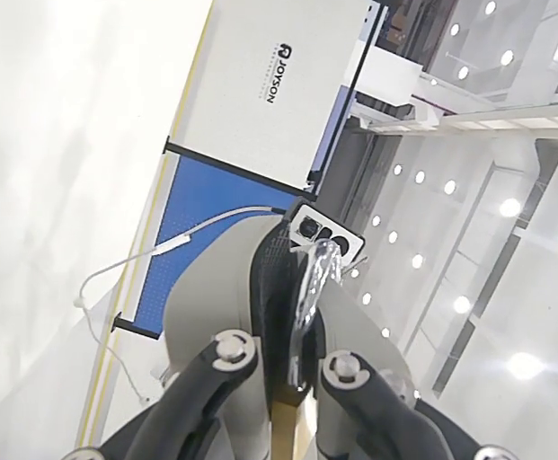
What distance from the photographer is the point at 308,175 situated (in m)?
3.040

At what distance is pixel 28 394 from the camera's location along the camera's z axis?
2085 mm

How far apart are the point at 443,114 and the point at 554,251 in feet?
8.704

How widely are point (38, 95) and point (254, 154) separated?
2.724 meters

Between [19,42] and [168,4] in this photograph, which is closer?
[19,42]

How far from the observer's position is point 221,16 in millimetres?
2759

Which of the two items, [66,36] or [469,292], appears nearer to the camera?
[66,36]

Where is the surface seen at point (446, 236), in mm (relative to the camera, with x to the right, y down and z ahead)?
(2343, 91, 5915)

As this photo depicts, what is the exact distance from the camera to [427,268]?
6143 millimetres

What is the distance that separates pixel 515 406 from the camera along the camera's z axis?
13.942ft

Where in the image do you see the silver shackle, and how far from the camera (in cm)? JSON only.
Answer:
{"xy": [315, 273], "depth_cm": 11.7}

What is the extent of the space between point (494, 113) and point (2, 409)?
5361 millimetres

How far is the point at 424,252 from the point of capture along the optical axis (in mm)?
6284

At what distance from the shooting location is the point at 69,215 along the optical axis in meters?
0.390

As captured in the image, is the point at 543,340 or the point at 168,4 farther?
the point at 543,340

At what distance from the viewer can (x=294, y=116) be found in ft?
9.449

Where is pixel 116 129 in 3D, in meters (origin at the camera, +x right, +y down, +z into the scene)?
(-0.154, -0.095, 0.420)

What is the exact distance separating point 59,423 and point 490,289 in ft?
15.365
